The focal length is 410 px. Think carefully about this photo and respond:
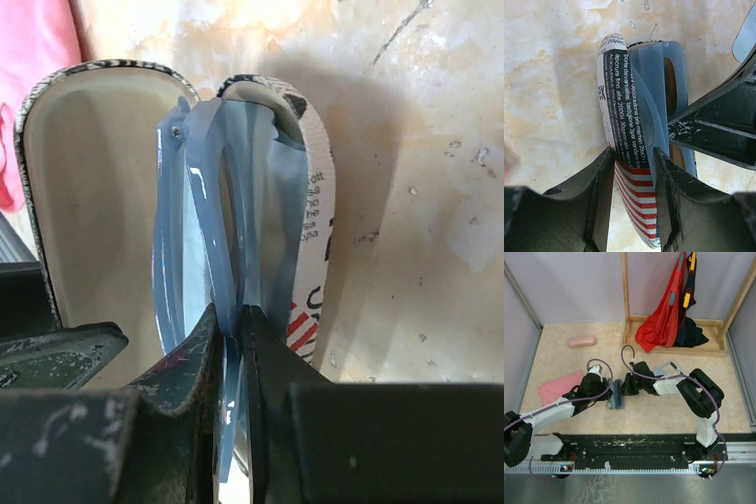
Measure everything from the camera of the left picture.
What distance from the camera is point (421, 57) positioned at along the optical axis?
99 millimetres

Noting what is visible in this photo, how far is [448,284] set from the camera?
111mm

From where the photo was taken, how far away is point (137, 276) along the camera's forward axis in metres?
0.15

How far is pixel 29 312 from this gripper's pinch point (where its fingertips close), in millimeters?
86

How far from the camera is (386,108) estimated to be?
11.0 cm

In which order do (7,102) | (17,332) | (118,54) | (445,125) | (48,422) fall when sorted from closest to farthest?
(48,422) < (445,125) < (17,332) < (118,54) < (7,102)

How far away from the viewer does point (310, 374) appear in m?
0.09

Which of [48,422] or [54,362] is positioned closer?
[48,422]

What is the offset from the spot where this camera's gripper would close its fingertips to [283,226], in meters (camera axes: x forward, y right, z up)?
(-0.035, 0.013, 0.028)

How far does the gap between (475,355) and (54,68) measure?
0.790 ft

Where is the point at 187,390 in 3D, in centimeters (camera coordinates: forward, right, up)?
(7.4, -1.2, -2.5)

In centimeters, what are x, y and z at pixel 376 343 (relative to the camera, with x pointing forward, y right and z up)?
(13.6, 4.1, -3.0)

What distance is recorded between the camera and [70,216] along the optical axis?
0.13 metres

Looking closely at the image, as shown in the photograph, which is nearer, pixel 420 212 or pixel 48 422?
pixel 48 422

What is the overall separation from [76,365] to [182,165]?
79mm

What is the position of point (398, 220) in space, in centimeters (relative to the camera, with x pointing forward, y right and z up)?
(11.7, 4.1, 0.9)

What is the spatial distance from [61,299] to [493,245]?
0.419 feet

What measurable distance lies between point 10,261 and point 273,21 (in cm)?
53.7

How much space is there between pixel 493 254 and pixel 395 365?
0.05 m

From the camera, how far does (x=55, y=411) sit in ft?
0.11

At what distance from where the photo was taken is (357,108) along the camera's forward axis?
11.6cm

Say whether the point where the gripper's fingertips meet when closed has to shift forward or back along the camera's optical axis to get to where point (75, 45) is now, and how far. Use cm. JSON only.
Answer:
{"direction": "forward", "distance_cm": 6.9}

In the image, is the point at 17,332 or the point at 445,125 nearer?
the point at 445,125

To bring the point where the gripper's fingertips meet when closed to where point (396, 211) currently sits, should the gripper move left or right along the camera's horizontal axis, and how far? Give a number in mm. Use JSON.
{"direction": "right", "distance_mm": 46}

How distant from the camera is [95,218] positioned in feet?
0.44

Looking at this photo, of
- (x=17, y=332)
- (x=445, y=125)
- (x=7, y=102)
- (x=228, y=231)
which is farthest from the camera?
(x=7, y=102)

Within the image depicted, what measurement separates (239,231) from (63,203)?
54 mm
